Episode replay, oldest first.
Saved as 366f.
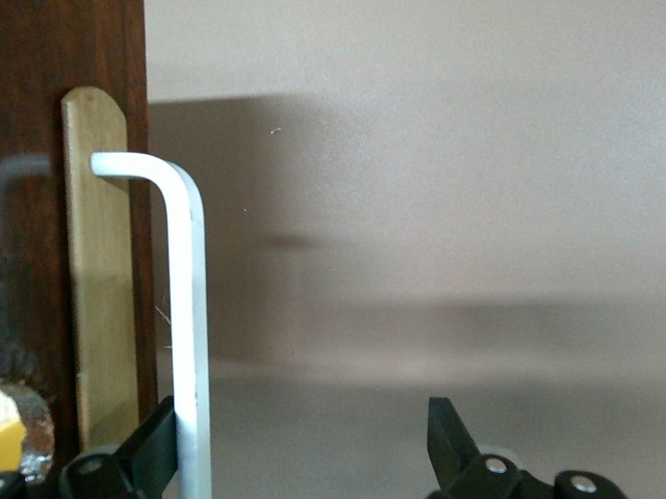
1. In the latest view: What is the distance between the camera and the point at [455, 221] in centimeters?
25.0 centimeters
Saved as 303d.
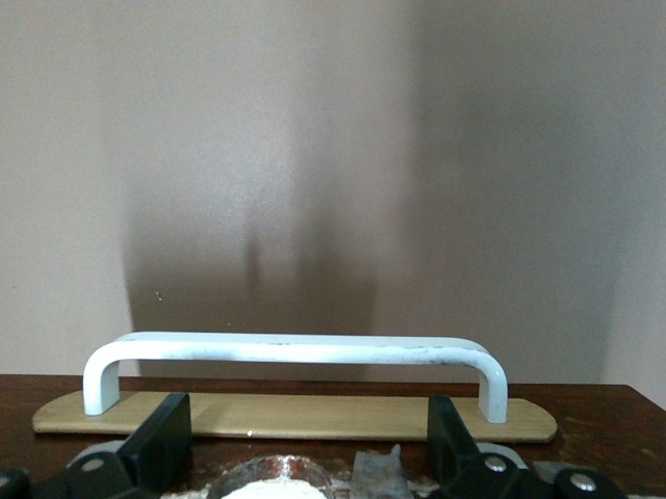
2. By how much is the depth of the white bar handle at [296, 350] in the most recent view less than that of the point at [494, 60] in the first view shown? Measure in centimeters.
8.3 centimeters
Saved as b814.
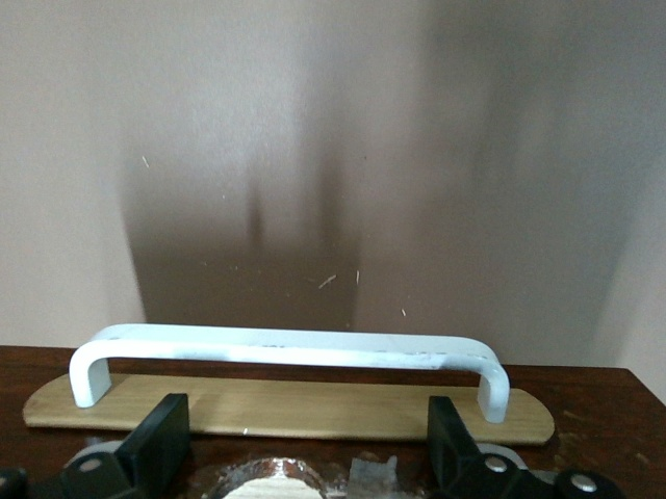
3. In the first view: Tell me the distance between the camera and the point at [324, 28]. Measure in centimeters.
25.1 centimeters
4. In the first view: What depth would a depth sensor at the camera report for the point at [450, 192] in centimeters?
24.9 centimeters
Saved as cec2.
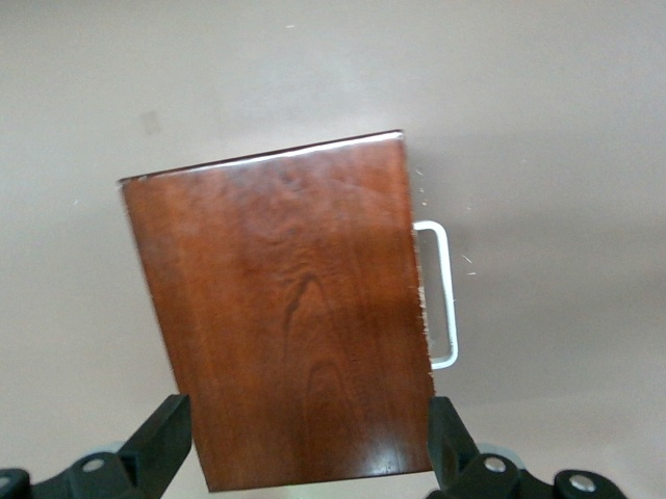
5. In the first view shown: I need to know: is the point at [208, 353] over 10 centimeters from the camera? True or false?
true
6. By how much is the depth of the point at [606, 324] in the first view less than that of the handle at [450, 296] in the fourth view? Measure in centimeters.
34.2 centimeters
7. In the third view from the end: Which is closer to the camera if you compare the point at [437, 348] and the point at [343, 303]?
the point at [437, 348]
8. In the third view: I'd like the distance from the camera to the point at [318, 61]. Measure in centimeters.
24.1 centimeters
